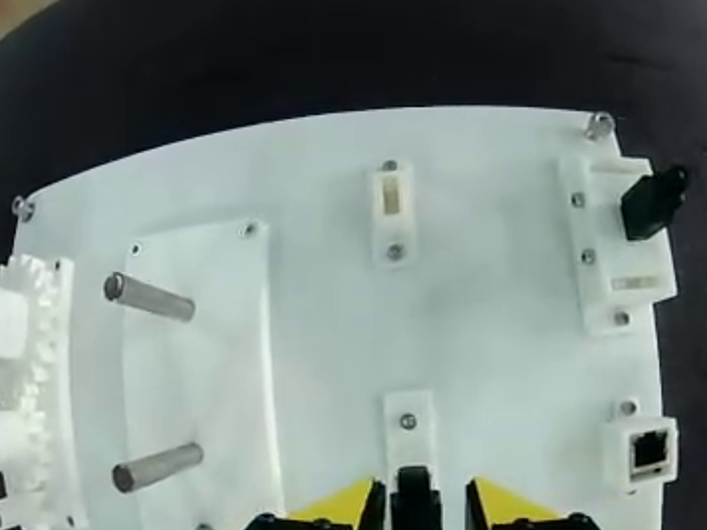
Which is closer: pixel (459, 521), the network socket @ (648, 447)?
the network socket @ (648, 447)
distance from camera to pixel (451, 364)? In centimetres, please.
about 13.1 centimetres
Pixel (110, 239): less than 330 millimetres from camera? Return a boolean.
true
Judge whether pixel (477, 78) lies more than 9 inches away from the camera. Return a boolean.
false
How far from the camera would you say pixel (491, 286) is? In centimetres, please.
about 13.5 centimetres
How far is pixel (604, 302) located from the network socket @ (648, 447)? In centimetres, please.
about 5.0 centimetres
